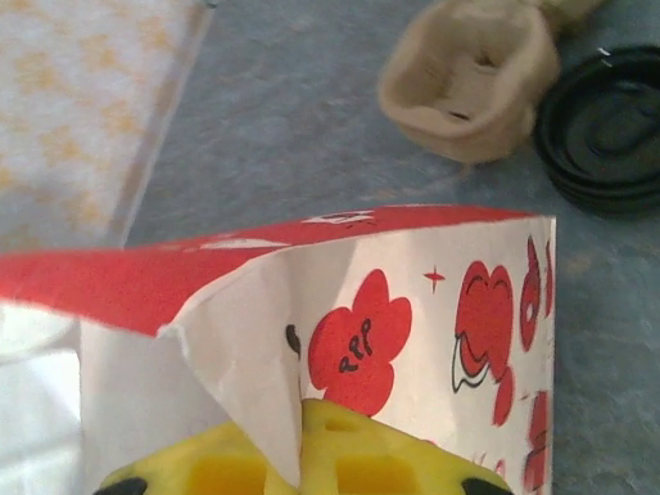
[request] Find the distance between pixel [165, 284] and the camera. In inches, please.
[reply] 3.6 inches
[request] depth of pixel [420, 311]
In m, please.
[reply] 0.144 metres
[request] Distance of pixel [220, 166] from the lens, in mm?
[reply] 590 millimetres
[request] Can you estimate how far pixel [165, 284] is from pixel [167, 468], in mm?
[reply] 36 millimetres
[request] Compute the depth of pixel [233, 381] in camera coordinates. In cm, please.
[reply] 7.8 centimetres
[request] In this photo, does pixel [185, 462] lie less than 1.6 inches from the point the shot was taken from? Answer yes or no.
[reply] no
